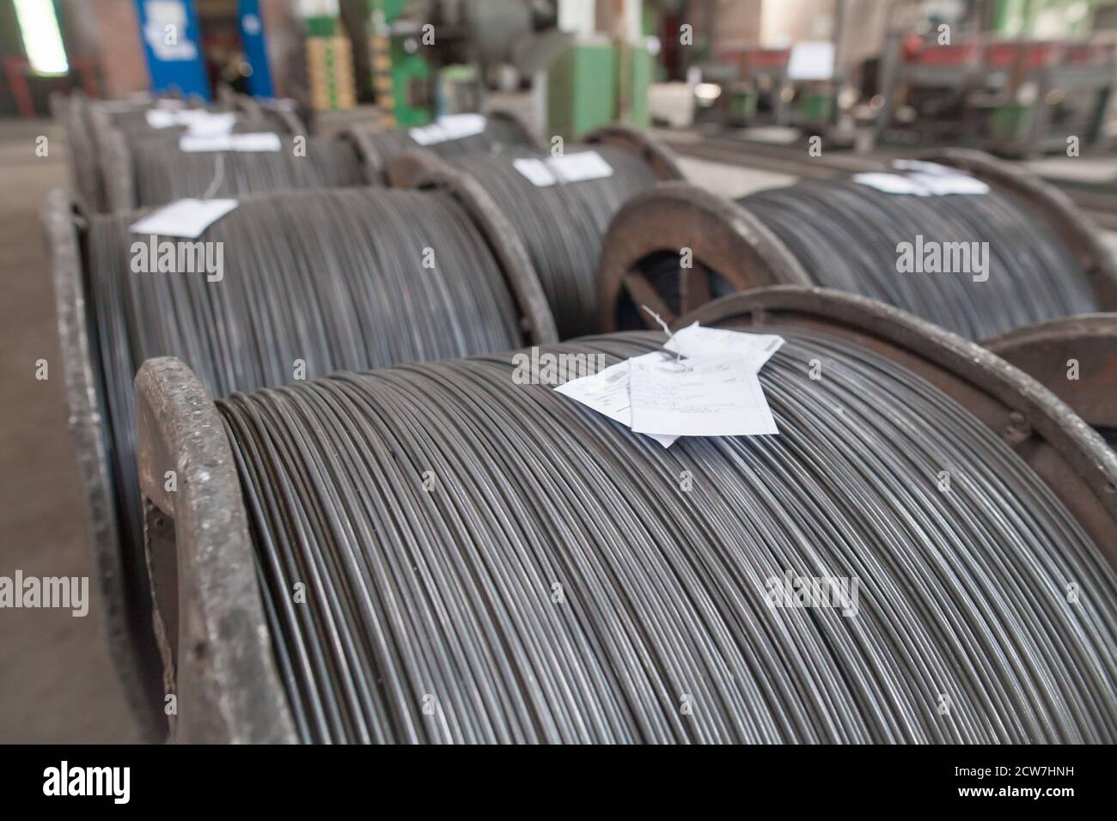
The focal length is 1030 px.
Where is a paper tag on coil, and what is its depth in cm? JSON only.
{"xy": [698, 397], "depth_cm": 106.8}
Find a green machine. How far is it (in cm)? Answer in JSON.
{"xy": [596, 86], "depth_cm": 456.0}
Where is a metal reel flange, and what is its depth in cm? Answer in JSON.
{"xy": [96, 469], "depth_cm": 121.2}
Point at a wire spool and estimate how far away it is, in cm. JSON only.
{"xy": [268, 331], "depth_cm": 148.2}
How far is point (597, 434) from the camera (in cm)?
103.9
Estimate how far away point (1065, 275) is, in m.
1.706
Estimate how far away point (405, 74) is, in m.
4.865
